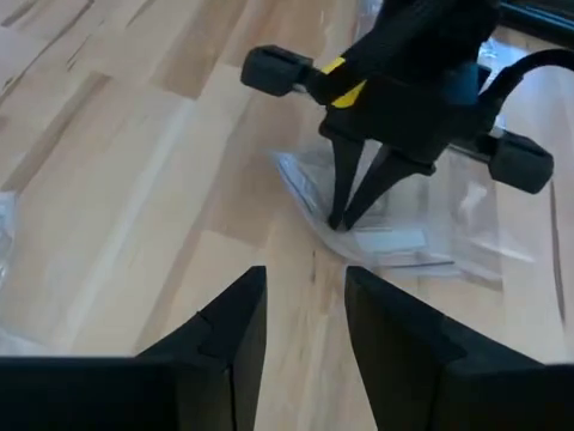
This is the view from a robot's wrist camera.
Quick one: depth of point (362, 298)?
[A] 30.0 cm
[B] 16.2 cm
[C] 55.5 cm
[D] 8.8 cm
Answer: D
depth from camera for point (459, 228)
[A] 31.9 cm
[B] 8.3 cm
[C] 16.2 cm
Answer: A
Depth to point (282, 399), please.
[A] 21.9 cm
[B] 13.9 cm
Answer: A
Point (494, 244) or point (403, 372), which one's closer?
[A] point (403, 372)
[B] point (494, 244)
Answer: A
From where this photo was taken, how far away is point (17, 178)?
[A] 48.3 cm
[B] 24.2 cm
Answer: B
So how far away from us is point (260, 225) in this picture?
[A] 27.2 cm
[B] 38.5 cm
[C] 54.5 cm
[D] 77.0 cm
Answer: A
Now find how far point (403, 372) is from point (362, 298).
[A] 3.7 cm
[B] 2.0 cm
Answer: B
